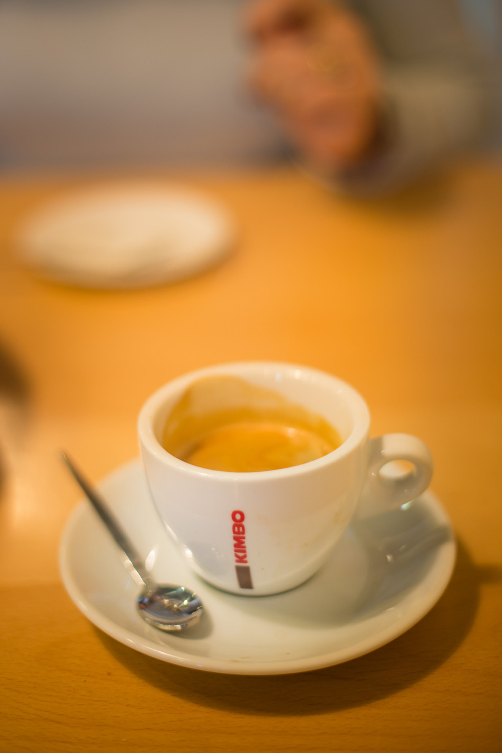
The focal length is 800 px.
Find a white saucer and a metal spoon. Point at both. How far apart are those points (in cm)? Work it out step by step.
White saucer: pixel (262, 626), depth ≈ 23.3 cm
Metal spoon: pixel (153, 594), depth ≈ 23.8 cm
Offset across the image ≈ 3.3 cm
Depth offset = 23.8 - 23.3 = 0.5 cm
Total distance = sqrt(offset across the image^2 + depth offset^2) = sqrt(3.3^2 + 0.5^2) = 3.3 cm
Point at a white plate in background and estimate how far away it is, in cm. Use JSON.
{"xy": [125, 235], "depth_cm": 53.5}
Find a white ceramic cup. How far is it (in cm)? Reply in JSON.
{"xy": [280, 499], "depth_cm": 22.0}
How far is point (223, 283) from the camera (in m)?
0.484
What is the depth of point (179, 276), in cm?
47.7
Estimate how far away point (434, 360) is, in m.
0.385
